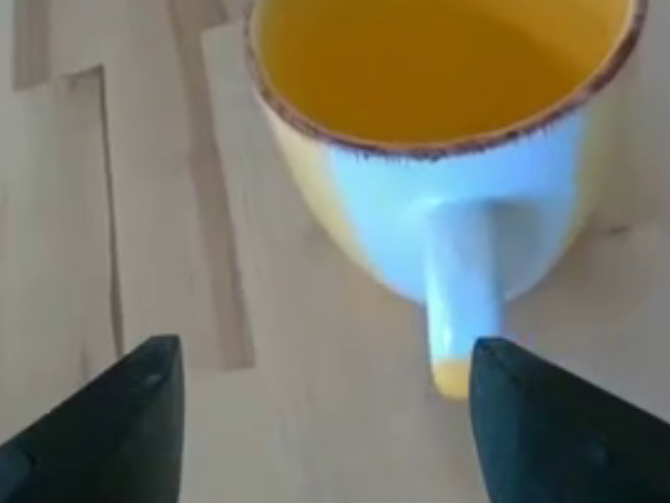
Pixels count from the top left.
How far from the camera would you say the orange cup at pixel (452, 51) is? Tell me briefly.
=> The orange cup at pixel (452, 51) has a depth from the camera of 22.1 centimetres.
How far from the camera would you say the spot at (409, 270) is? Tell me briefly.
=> The spot at (409, 270) has a depth from the camera of 20.0 centimetres.
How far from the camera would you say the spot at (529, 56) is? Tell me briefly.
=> The spot at (529, 56) has a depth from the camera of 21.3 centimetres.
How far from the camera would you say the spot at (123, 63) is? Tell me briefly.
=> The spot at (123, 63) has a depth from the camera of 33.4 centimetres.
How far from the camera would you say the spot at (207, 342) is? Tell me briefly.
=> The spot at (207, 342) has a depth from the camera of 26.2 centimetres.
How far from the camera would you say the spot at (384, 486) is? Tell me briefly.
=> The spot at (384, 486) has a depth from the camera of 23.0 centimetres.
